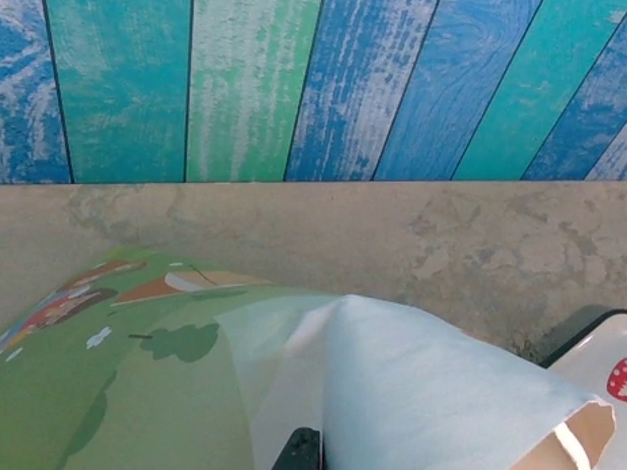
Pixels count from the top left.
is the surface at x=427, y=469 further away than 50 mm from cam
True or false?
True.
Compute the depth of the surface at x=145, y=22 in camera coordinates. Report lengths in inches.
15.2 in.
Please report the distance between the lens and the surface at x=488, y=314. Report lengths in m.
0.448 m.
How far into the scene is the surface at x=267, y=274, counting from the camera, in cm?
42.6 cm.
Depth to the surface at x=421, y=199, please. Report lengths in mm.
530 mm.
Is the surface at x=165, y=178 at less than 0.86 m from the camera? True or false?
True.
